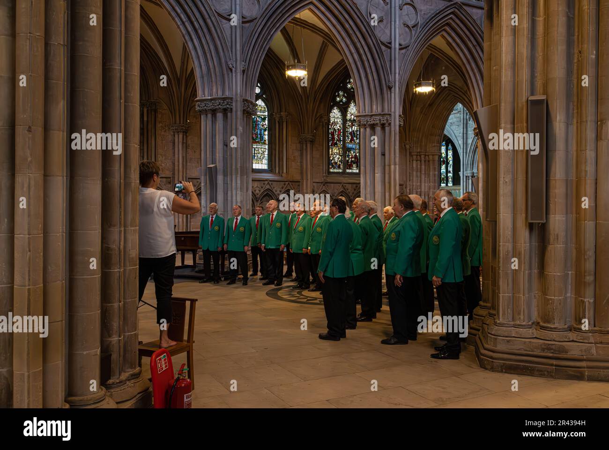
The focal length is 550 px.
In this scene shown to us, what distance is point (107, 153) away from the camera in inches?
131

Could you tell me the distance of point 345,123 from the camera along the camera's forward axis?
22766mm

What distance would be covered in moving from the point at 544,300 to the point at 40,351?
3.87 metres

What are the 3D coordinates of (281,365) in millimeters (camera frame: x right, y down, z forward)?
(-205, 1243, 4848)

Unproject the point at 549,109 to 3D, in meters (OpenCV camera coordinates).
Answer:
(2.08, -0.97, 4.65)

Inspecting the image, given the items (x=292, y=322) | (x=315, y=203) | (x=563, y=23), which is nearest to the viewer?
(x=563, y=23)

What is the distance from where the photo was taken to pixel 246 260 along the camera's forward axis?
10.2 meters

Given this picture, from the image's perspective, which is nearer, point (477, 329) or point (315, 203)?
point (477, 329)

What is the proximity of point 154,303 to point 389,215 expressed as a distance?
3689mm

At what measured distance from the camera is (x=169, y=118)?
794 inches

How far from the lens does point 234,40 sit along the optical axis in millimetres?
13242

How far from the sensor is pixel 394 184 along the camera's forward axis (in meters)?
15.3

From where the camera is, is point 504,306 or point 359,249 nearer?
point 504,306

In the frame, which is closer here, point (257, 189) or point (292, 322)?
point (292, 322)

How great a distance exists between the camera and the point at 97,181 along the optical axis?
125 inches

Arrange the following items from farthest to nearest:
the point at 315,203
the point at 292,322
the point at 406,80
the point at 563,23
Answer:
1. the point at 406,80
2. the point at 315,203
3. the point at 292,322
4. the point at 563,23

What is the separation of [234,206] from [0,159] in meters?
7.56

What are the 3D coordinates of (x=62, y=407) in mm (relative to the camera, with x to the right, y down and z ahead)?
(-1302, 978, 2949)

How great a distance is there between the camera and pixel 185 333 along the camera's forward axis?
21.7 ft

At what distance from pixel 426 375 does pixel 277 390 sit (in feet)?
4.25

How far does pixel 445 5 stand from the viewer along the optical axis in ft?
53.7

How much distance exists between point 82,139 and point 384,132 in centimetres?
1307

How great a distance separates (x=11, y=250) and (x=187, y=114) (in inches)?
708
